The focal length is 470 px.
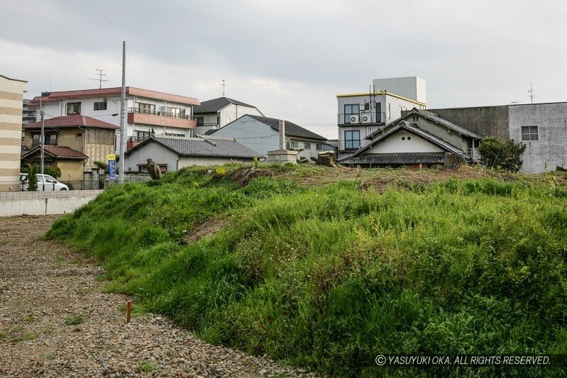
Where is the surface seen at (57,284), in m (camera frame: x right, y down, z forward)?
(-3.95, 1.68, 8.23)

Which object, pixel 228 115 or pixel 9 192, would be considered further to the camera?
pixel 228 115

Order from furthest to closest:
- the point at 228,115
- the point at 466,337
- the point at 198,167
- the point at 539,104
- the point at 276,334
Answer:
the point at 228,115 → the point at 539,104 → the point at 198,167 → the point at 276,334 → the point at 466,337

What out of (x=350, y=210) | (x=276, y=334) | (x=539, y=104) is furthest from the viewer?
(x=539, y=104)

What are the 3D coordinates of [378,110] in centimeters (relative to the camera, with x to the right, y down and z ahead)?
(837, -693, 4141)

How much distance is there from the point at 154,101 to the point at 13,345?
41.1m

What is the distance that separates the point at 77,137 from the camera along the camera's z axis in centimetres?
3772

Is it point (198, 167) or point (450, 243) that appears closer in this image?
point (450, 243)

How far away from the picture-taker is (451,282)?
4816 mm

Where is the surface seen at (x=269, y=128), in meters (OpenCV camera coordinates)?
(-1.26, -5.44, 41.91)

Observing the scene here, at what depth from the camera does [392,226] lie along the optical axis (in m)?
6.37

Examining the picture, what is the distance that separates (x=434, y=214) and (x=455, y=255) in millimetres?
1550

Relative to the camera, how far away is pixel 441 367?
4.02m

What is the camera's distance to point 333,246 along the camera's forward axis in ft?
19.5

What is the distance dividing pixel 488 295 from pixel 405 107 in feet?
135

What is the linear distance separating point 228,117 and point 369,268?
46254mm

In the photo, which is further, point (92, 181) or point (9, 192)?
point (92, 181)

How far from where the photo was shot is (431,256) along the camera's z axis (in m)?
5.15

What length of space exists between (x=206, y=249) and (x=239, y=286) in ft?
4.62

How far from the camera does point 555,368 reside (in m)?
3.78

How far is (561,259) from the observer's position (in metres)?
4.78

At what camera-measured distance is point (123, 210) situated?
12711 mm

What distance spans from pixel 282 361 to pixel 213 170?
37.3 feet
